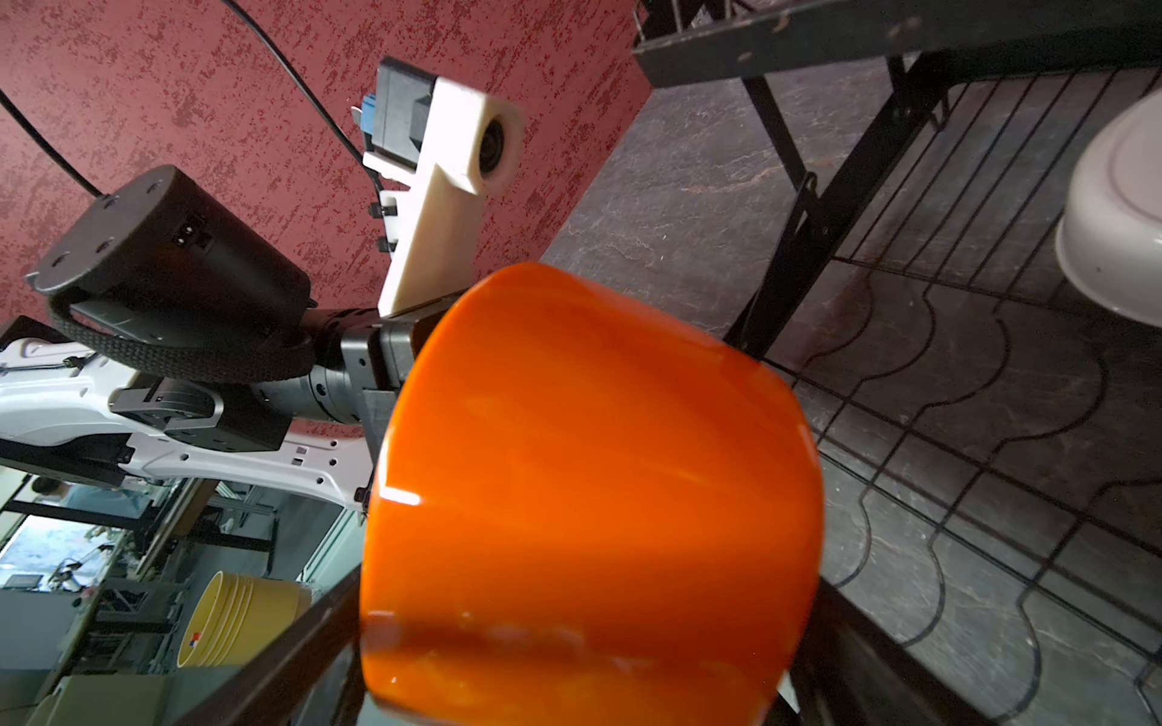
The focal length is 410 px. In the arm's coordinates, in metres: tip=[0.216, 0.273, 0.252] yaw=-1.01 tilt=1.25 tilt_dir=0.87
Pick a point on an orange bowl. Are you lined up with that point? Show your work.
Orange bowl: at (595, 525)
Where the gripper would land, going straight down: (846, 654)
Gap right in the image ≈ 0.028 m, ignoring height (the point only appears left of the landing spot because of the viewpoint)
Gap up in the image ≈ 0.001 m
Image right, in the arm's axes = (cos(yaw), sin(yaw)) = (cos(-1.01), sin(-1.01)) = (0.532, -0.847)
Image up, in the arm's axes = (-sin(yaw), cos(yaw)) = (0.847, 0.532)
Move = gap right × image right + gap up × image up = 0.028 × (0.532, -0.847) + 0.001 × (0.847, 0.532) = (0.016, -0.023) m
Target = tip + move = (0.216, 0.273) + (0.016, -0.023) = (0.232, 0.250) m
Distance to move = √(0.016² + (-0.023)²) = 0.028 m
Lined up (within 0.02 m)? 0.028 ≥ 0.02, so no
